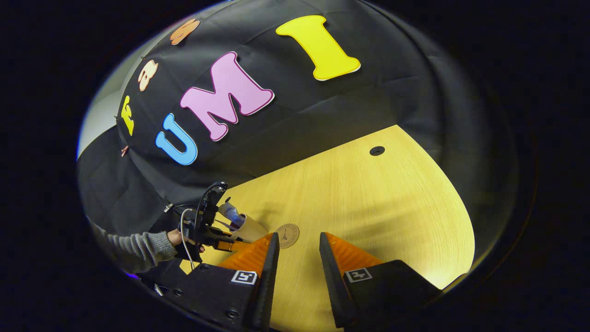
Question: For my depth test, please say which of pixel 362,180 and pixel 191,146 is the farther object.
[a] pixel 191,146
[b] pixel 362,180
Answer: [a] pixel 191,146

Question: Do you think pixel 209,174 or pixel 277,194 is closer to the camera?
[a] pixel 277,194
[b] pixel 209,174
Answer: [a] pixel 277,194

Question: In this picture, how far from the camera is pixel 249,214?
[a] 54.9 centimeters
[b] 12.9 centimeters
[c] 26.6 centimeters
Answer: [a] 54.9 centimeters

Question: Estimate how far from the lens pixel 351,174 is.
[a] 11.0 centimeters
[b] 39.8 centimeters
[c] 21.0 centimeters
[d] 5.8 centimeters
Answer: [b] 39.8 centimeters

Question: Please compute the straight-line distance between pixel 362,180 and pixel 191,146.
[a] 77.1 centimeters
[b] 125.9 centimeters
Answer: [a] 77.1 centimeters

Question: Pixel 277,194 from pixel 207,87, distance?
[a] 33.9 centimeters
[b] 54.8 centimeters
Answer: [b] 54.8 centimeters

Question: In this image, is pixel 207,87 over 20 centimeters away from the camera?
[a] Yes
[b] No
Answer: [a] Yes

